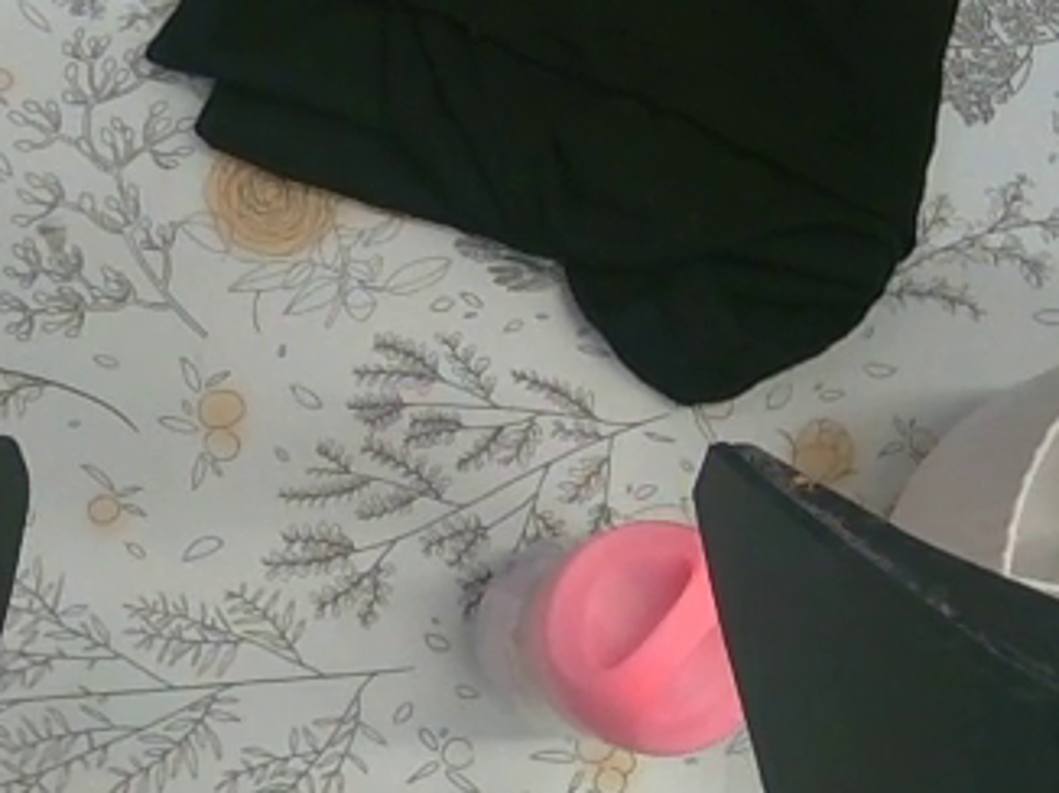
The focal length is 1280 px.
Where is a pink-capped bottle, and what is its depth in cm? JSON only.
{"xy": [596, 632], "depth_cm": 22.7}
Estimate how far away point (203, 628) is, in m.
0.35
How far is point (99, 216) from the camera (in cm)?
37.3
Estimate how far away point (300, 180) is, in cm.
37.1
